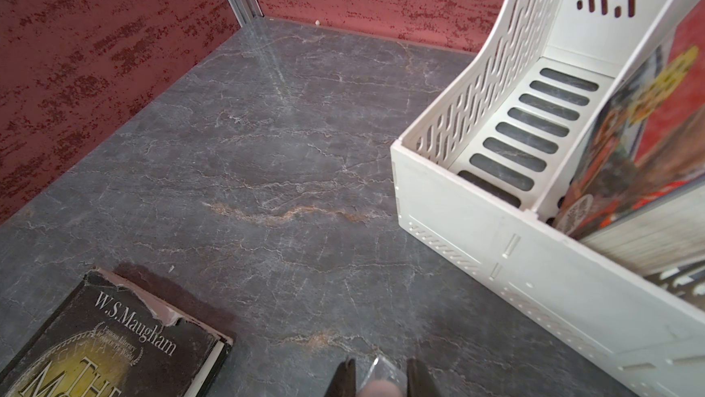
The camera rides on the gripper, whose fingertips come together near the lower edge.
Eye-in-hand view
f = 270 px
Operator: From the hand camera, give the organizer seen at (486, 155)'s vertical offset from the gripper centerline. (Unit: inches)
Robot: Up by 1.0 inches.
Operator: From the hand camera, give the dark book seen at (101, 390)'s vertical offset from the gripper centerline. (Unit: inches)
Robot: Down by 3.4 inches.
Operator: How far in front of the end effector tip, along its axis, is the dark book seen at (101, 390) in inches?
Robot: 2.0 inches.
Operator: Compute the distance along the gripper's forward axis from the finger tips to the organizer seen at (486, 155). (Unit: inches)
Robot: 7.5 inches.
